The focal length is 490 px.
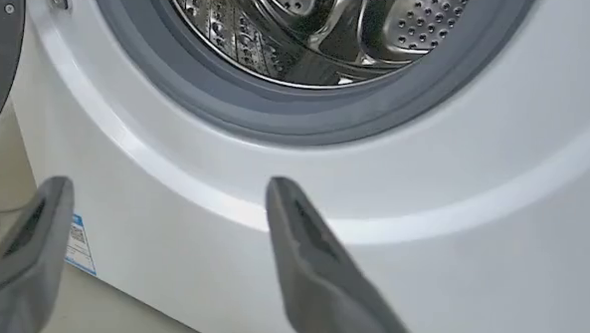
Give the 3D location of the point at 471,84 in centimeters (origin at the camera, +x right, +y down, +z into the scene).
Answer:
(10.5, -5.1, 33.9)

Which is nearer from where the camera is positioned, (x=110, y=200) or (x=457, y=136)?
(x=457, y=136)

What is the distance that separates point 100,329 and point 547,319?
1.582 ft

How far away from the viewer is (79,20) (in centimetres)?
43.3

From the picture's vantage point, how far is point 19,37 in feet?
1.32

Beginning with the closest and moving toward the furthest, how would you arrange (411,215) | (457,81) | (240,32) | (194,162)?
(457,81), (411,215), (194,162), (240,32)

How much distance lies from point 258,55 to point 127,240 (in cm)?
33.6

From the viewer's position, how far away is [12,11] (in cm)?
38.8

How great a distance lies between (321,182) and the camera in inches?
16.33

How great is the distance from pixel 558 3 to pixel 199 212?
1.023 feet

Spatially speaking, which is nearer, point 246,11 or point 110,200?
point 110,200

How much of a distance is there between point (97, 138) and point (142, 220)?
0.343 ft

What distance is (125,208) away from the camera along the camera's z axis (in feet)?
1.70

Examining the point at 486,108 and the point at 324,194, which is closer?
the point at 486,108

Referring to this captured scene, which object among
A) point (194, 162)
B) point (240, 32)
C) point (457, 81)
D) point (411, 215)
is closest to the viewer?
point (457, 81)

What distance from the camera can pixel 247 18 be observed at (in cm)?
73.5

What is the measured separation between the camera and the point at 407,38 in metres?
0.72

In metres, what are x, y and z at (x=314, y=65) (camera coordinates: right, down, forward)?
(0.027, -0.150, 0.757)

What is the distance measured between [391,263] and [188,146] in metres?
0.20

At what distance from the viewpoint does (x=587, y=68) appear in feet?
1.01

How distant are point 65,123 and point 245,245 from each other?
233mm

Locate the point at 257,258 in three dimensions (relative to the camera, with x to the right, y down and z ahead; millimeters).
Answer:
(-35, 86, 469)

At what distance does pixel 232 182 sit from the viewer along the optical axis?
17.88 inches
